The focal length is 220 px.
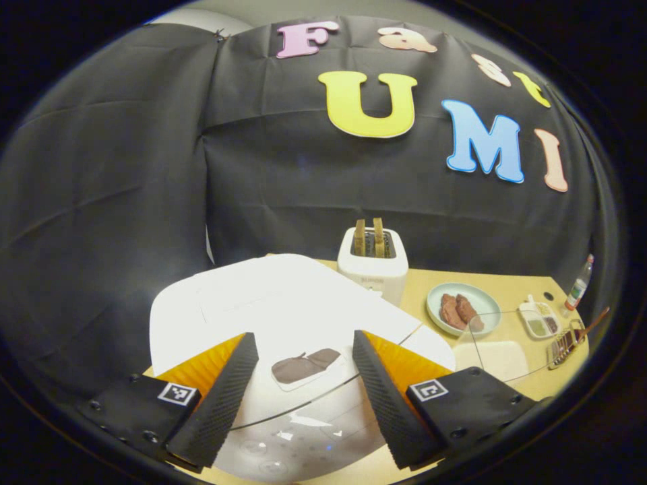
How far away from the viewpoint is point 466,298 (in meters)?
0.46

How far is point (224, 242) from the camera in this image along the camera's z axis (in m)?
0.91

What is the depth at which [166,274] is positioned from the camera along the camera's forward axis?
691 millimetres

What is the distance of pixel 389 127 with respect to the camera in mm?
612

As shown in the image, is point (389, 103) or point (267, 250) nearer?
point (389, 103)

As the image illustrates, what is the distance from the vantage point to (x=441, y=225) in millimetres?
701

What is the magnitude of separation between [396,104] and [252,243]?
2.783ft

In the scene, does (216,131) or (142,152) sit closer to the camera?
(142,152)

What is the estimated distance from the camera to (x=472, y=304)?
44.6 centimetres

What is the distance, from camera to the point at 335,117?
636mm

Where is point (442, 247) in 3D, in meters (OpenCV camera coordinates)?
(0.453, 0.019, 0.727)

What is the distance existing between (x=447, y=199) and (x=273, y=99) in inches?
30.33

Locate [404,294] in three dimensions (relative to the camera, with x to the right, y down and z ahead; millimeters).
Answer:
(213, 152, 519)

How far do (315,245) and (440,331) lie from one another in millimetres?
570

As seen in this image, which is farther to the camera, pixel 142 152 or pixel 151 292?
pixel 151 292

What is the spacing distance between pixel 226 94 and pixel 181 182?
492 millimetres

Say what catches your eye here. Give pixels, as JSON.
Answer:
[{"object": "white rice cooker", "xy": [271, 316]}]

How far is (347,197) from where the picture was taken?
738 millimetres
